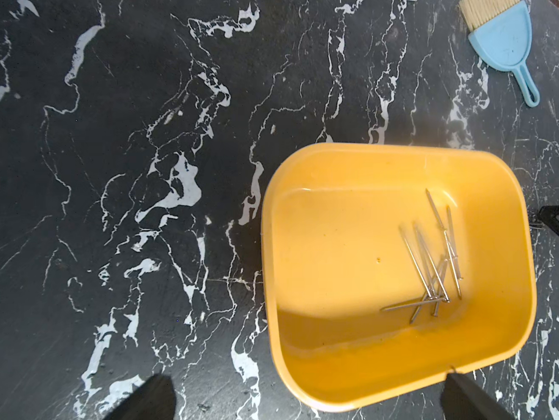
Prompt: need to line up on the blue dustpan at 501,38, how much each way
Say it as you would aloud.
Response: right by twenty-four centimetres and up by thirteen centimetres

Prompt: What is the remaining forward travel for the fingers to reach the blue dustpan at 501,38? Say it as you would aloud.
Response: thirty-six centimetres

